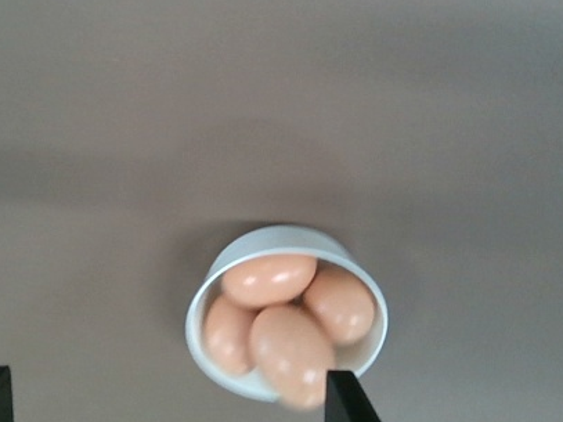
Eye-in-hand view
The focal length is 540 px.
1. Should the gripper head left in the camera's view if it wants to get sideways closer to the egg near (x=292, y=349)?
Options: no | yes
no
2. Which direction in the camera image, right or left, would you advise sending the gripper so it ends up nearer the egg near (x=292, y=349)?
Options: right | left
right
